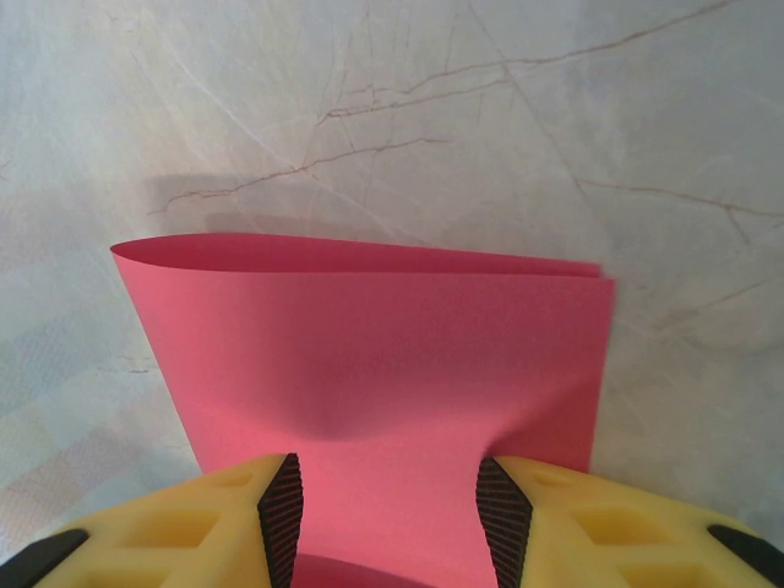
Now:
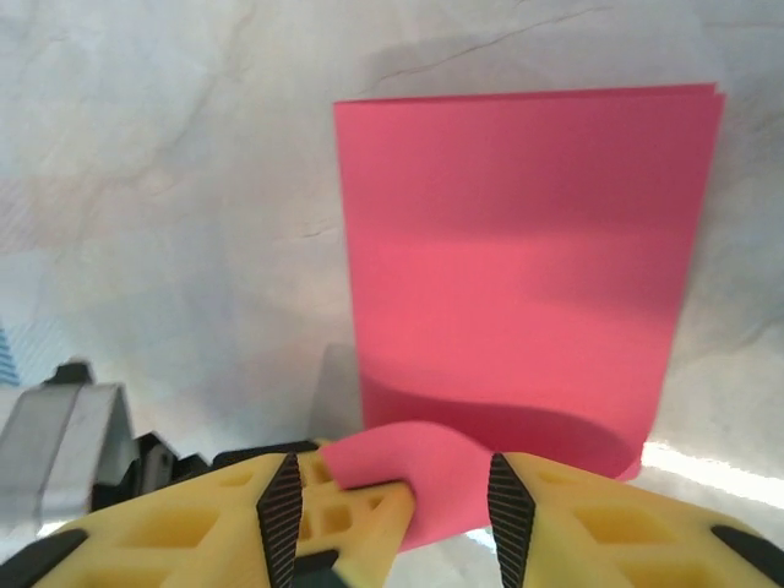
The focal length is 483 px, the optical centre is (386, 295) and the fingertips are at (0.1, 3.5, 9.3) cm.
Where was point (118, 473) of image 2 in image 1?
out of view
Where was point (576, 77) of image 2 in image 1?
[415, 229]
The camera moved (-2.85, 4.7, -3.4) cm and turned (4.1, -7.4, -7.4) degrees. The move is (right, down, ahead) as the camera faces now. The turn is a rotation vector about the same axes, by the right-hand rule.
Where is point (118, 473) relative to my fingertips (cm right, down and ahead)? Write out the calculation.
Match in image 1: out of view, so can't triangulate
Depth by eye ≈ 14.0 cm
Right of the camera = (x - centre x) × depth / focal length = (118 - 386) × 14.0 / 483 = -7.8 cm
Down from the camera = (y - centre y) × depth / focal length = (473 - 295) × 14.0 / 483 = 5.2 cm
From the fingertips = (right, down, depth) - fingertips = (-7.8, 5.2, 14.0) - (0.1, 3.5, 9.3) = (-7.9, 1.7, 4.7) cm
Between the fingers? no
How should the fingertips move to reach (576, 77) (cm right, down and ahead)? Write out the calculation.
Match in image 1: (415, 229)
Lens distortion: small
With the camera's turn undone = (415, 229) rotated by (-4.1, 7.4, 7.4) degrees = (484, 271)
Parallax in y = 271 - 77 = 194 px
Pixels from centre = 271 - 295 = -24 px
Depth = (focal length × move down - pixels from centre × move ahead) / parallax = (483 × 4.7 - (-24) × (-3.4)) / 194 = (2270.1 - 81.6) / 194 = 2188.5 / 194 = 11.3 cm
Right of the camera = (x - centre x) × depth / focal length = (576 - 386) × 11.3 / 483 = 4.4 cm
Down from the camera = (y - centre y) × depth / focal length = (77 - 295) × 11.3 / 483 = -5.1 cm
From the fingertips = (right, down, depth) - fingertips = (4.4, -5.1, 11.3) - (0.1, 3.5, 9.3) = (4.3, -8.6, 2.0) cm
Between the fingers? no
